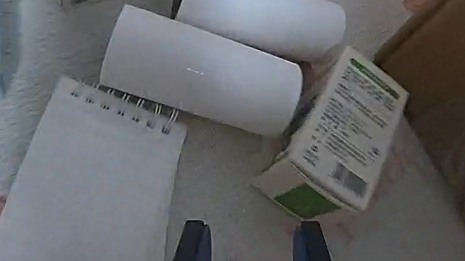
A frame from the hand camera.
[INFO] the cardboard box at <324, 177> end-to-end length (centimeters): 9.4
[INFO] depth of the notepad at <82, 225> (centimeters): 18.1
